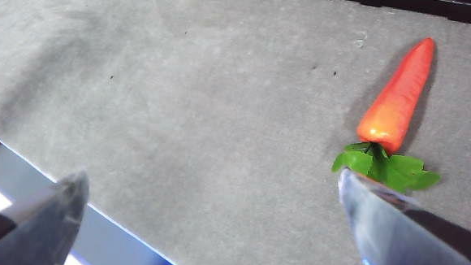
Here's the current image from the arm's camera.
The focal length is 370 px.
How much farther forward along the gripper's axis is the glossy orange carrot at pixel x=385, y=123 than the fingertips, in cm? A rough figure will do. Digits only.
18
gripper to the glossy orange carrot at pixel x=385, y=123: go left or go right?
right
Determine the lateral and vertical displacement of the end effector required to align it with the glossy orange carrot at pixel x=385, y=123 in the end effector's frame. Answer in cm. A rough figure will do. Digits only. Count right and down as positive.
[15, 6]
